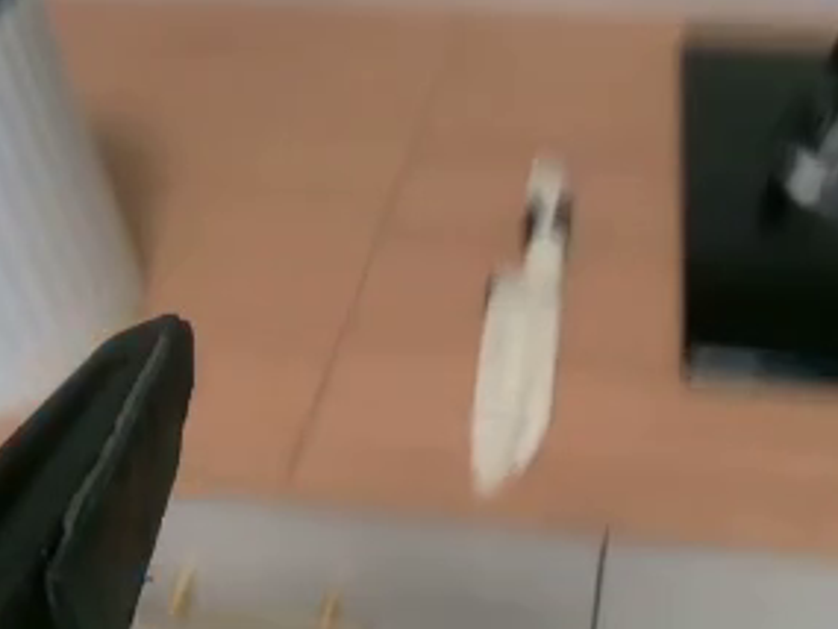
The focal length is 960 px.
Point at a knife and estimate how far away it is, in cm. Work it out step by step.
Pixel: (527, 289)
Edges: (485, 324), (555, 331)
Size in the image = sqrt((555 - 485)^2 + (331 - 324)^2) = 70 px
Real size: about 3.9 cm
Distance = focal length * real size / size in the image = 960 * 3.9 / 70 = 53.5 cm
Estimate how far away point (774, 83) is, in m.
0.732
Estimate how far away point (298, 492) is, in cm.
46.7
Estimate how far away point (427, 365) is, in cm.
52.7
